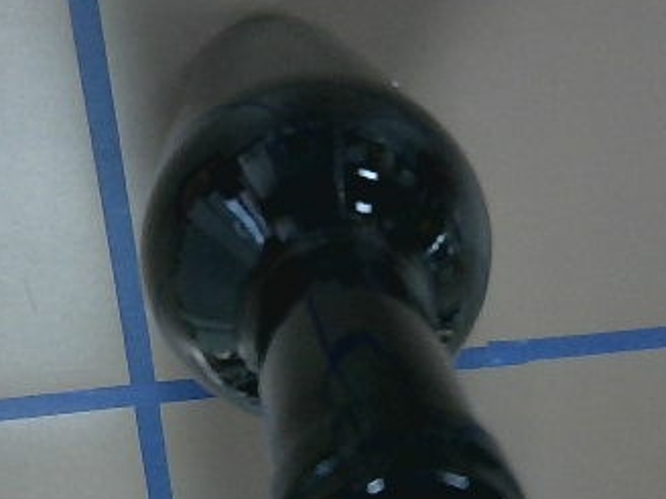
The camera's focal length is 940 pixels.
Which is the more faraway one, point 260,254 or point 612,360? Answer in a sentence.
Ranking point 260,254 and point 612,360 by depth, the farther comes out as point 612,360.
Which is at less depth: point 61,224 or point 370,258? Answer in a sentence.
Between point 370,258 and point 61,224, the nearer to the camera turns out to be point 370,258.
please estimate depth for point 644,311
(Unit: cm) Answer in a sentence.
Measured from the camera, point 644,311 is 38.3 centimetres away.
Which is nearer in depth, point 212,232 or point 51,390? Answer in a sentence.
Point 212,232 and point 51,390 differ in depth, and the closer of them is point 212,232.
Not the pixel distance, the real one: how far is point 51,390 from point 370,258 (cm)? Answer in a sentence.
Point 51,390 and point 370,258 sit about 23.9 centimetres from each other.
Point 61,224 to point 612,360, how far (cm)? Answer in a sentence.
Going straight from point 61,224 to point 612,360 covers 22.6 centimetres.
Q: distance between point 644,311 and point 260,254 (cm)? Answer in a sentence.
Taking depth into account, point 644,311 and point 260,254 are 25.3 centimetres apart.
